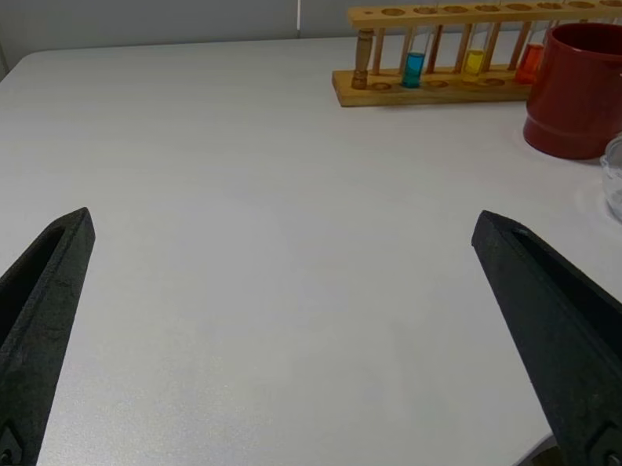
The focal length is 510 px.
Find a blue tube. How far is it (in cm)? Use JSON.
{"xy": [413, 61], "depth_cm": 50.6}
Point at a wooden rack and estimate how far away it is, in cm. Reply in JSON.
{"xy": [368, 87], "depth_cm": 51.3}
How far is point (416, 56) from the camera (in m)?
0.50
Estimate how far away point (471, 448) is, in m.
0.23
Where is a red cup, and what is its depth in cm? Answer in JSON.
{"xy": [601, 56], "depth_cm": 36.4}
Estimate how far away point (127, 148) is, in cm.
45.6
